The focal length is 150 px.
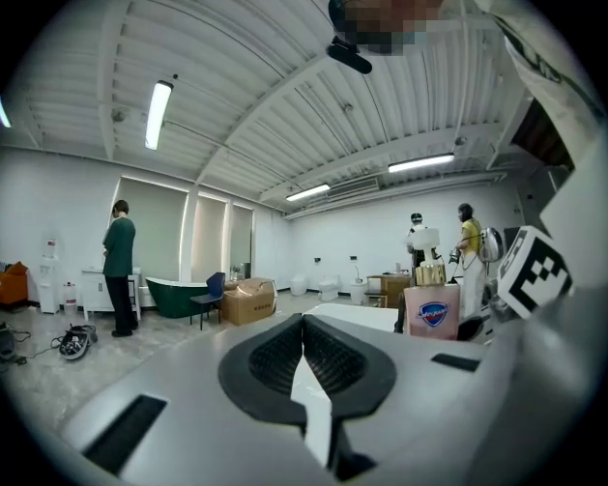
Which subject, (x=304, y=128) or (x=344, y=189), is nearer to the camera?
(x=304, y=128)

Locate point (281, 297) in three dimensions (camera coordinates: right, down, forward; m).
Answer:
(-0.642, 1.575, 4.043)

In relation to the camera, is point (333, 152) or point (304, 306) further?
point (304, 306)

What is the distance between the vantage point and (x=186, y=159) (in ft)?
7.162

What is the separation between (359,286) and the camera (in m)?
3.085

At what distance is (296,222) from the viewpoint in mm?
5338

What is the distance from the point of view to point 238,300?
202.4cm

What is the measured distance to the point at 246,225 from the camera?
414.4cm

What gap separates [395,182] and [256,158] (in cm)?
347.9

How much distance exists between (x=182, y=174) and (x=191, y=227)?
1.219 metres

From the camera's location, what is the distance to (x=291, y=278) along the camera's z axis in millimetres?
5225

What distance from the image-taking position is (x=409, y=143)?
1.810m

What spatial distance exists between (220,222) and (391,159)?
4301 mm

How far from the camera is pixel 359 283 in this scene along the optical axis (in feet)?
10.324

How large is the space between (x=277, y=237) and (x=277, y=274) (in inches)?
50.70

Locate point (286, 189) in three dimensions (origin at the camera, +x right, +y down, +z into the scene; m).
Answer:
(-0.427, -1.314, 3.445)

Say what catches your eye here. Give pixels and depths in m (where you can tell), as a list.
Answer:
- bottle (434,310)
- dark green tub (178,290): 1.981 m
